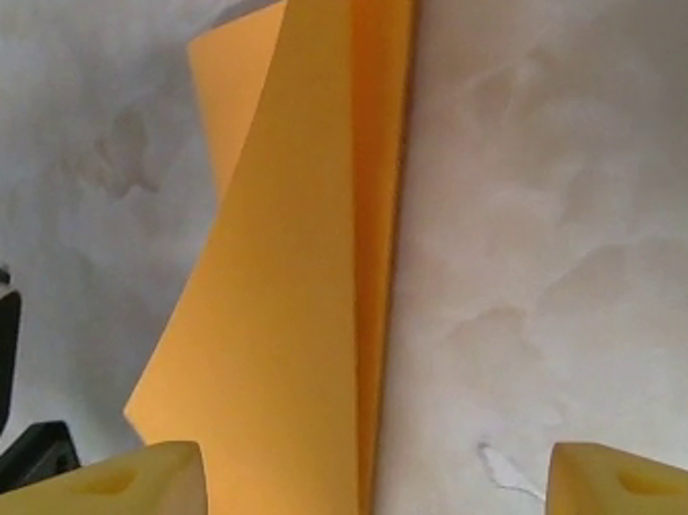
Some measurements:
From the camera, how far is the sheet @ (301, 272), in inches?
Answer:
5.8
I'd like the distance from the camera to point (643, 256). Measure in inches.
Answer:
4.7
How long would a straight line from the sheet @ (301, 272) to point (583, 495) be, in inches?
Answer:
3.0
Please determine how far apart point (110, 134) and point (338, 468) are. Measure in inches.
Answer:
5.7
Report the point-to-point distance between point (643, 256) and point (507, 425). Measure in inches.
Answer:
1.7
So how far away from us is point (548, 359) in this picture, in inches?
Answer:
5.4
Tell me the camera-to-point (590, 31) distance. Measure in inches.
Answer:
4.6
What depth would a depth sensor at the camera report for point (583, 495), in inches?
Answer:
3.2
